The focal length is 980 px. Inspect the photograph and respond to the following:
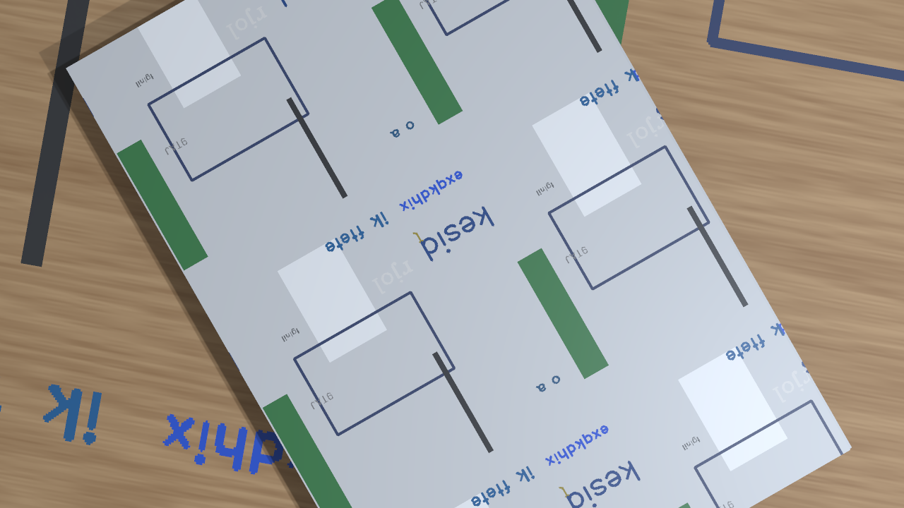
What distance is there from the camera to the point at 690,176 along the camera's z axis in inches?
11.82

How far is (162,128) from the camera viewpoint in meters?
0.300

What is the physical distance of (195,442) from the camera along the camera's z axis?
325mm

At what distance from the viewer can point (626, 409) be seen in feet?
0.984

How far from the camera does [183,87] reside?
300 millimetres

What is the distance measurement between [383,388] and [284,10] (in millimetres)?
120

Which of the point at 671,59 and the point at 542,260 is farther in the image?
the point at 671,59

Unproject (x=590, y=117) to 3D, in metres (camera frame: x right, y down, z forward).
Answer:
(0.042, -0.042, 0.300)

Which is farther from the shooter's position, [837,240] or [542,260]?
[837,240]

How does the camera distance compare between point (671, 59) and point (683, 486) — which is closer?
point (683, 486)

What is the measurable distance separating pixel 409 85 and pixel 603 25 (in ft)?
0.204

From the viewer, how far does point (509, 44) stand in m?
0.300

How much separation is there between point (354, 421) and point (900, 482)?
18.1 centimetres

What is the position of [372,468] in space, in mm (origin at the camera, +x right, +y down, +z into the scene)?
(-24, 65, 300)

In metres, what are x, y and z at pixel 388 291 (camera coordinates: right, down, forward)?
(-0.019, 0.011, 0.300)

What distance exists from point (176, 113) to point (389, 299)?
8.7 centimetres

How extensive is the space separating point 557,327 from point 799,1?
137 millimetres

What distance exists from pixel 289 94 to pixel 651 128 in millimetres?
111

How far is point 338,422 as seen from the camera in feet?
0.984

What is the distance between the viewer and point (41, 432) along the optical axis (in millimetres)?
325

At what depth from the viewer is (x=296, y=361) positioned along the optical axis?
300mm
